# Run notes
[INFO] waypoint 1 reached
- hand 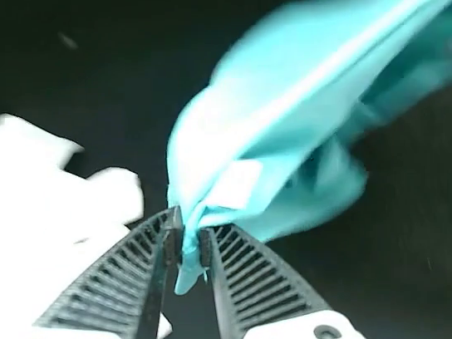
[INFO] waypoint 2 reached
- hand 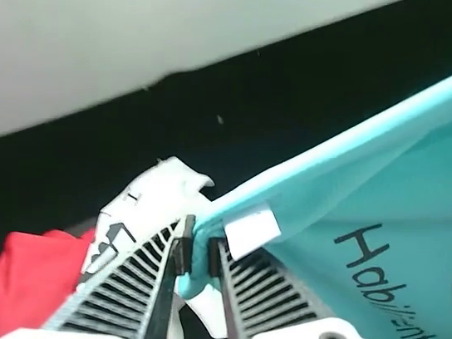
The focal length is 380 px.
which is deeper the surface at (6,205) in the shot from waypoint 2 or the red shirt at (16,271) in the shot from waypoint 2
The surface at (6,205) in the shot from waypoint 2
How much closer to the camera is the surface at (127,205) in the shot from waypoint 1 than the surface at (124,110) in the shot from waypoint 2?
0.263m
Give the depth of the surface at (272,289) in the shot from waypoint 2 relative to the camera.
0.093m
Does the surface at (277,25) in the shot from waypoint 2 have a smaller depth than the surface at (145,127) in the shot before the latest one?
No
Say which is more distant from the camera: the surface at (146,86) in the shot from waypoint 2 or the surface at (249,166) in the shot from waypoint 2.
The surface at (146,86) in the shot from waypoint 2
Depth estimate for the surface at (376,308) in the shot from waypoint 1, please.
0.313m
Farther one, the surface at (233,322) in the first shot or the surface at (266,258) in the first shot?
The surface at (266,258) in the first shot
